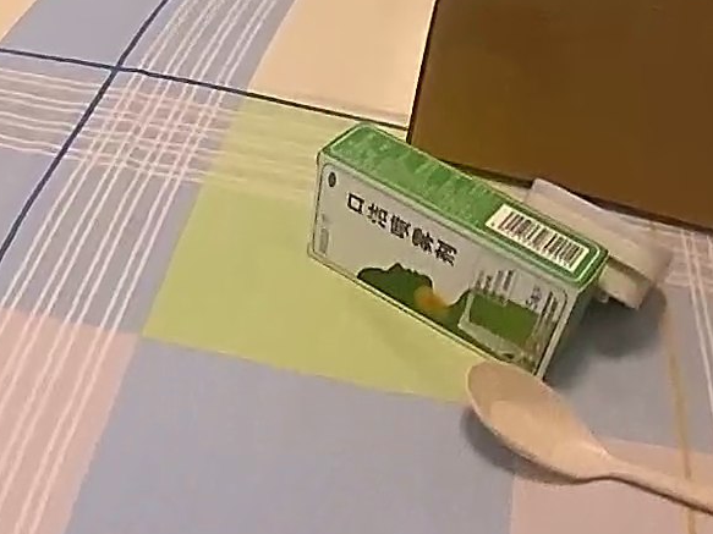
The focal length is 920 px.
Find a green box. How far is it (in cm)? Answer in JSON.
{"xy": [407, 225], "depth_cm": 34.7}
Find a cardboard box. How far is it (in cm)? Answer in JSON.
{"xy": [665, 32], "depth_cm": 37.2}
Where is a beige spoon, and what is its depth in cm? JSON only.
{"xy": [522, 412], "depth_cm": 34.0}
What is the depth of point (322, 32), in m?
0.505
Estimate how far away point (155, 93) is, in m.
0.439
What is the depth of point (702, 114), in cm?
40.0
